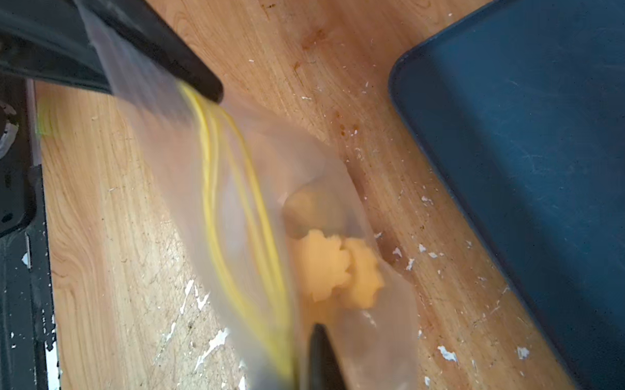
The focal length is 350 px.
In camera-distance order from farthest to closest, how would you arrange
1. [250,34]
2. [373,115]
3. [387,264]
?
[250,34] > [373,115] > [387,264]

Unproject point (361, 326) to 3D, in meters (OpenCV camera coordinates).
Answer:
(0.032, 0.080, 0.248)

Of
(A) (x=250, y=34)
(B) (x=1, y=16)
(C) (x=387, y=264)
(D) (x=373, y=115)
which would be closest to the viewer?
(B) (x=1, y=16)

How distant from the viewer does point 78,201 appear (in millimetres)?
306

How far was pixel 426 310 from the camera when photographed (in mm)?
249

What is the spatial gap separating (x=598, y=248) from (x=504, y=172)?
6.8 cm

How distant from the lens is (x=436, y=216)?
0.260 m

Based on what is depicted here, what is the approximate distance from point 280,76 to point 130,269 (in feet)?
0.645

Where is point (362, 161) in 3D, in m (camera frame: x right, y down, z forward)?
(0.039, -0.026, 0.277)

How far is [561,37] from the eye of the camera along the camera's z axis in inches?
10.60

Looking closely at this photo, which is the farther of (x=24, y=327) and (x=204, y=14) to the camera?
(x=204, y=14)

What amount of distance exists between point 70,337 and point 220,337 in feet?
0.409

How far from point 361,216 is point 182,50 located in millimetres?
200

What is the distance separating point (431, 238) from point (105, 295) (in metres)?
0.256

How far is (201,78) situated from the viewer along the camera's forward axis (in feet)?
0.295

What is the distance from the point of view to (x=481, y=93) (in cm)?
27.0

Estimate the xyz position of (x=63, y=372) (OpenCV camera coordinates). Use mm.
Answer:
(-189, 124, 275)

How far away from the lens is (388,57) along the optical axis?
0.961 feet

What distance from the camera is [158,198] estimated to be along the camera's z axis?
296 millimetres

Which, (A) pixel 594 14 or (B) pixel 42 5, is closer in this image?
(B) pixel 42 5

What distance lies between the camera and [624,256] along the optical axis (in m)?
0.235

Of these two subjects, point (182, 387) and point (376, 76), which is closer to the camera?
point (182, 387)

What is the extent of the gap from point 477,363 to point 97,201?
0.315 meters
